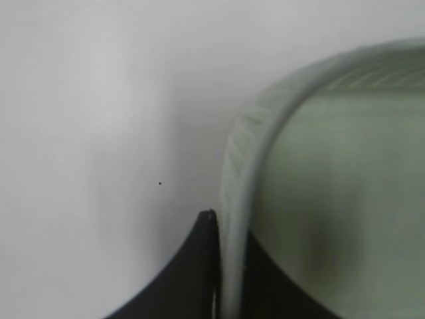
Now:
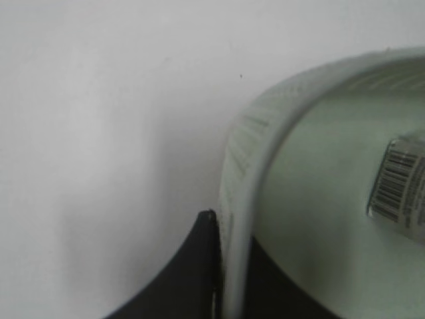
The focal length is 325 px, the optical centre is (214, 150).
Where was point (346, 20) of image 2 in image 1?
out of view
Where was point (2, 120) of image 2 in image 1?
[56, 24]
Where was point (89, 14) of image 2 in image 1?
out of view
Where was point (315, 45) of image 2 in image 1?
out of view
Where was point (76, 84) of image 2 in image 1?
out of view
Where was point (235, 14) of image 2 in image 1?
out of view
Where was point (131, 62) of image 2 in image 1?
out of view
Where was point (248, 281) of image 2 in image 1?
on the gripper
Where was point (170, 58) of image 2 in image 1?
out of view
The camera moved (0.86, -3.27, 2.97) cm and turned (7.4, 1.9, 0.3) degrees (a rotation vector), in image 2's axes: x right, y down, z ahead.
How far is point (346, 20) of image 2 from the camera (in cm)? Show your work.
Same point in image 1: out of view, so can't triangulate
Estimated depth ≈ 18.6 cm
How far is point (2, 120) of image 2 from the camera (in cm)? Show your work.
Same point in image 1: (56, 24)
Lens distortion: small
Without the rotation = (56, 24) rotated by (-7.4, -1.9, -0.3) degrees = (49, 69)
Shift in y = 69 - 120 = -51 px
Pixels from centre = 69 - 150 = -81 px
Depth = (focal length · move down - pixels from centre · move ahead) / shift = (325 · (-3.27) - (-81) · 2.97) / (-51) = (-1062.75 - (-240.57)) / (-51) = -822.18 / (-51) = 16.1 cm
